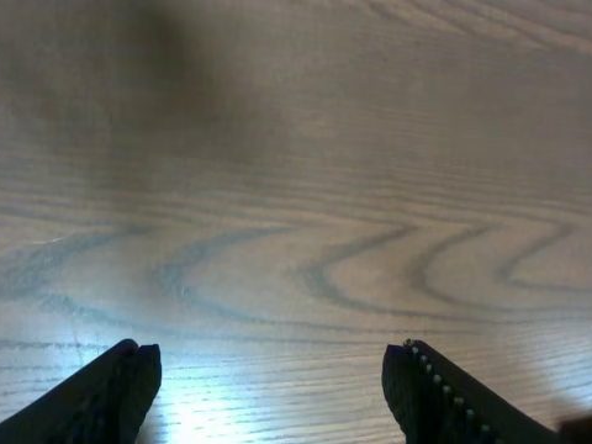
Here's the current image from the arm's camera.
Input: Checking: how far is the spot at pixel (302,122) from my camera right now?
Output: The spot at pixel (302,122) sits about 31.8 centimeters away.
Input: Depth to the spot at pixel (318,290), please.
Output: I'd say 31.7 centimeters.
Input: Need the closer of the spot at pixel (558,262) and the spot at pixel (397,173) to the camera.
Output: The closer one is the spot at pixel (397,173).
Input: Determine whether the spot at pixel (380,127) is positioned at a distance of less than 90 centimeters from the camera. Yes or no?
Output: Yes
Input: Straight-line distance, the spot at pixel (397,173) to the spot at pixel (558,262)?
Output: They're about 20.3 centimeters apart.
Input: Say which is more distant from the camera: the spot at pixel (565,385) or the spot at pixel (17,40).
Output: My answer is the spot at pixel (565,385).
